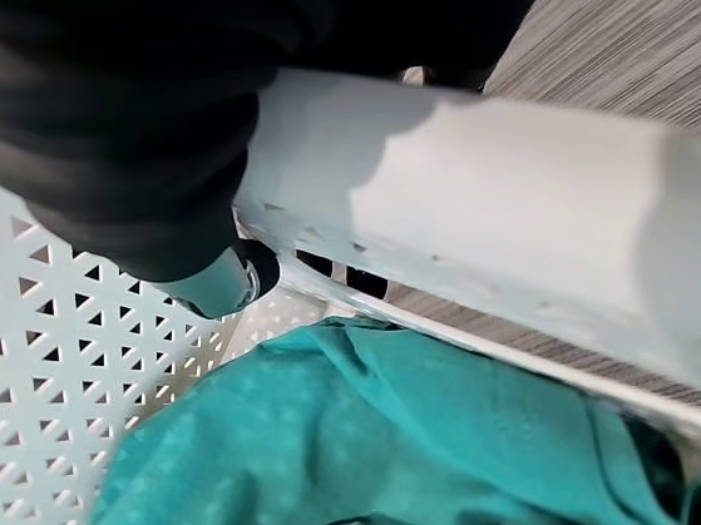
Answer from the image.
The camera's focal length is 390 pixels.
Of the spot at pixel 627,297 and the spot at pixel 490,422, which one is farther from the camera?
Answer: spot at pixel 490,422
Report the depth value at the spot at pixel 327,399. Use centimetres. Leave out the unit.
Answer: 14.9
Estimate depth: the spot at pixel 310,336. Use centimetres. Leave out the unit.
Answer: 15.6
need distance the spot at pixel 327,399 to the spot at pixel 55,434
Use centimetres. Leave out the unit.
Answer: 10.1
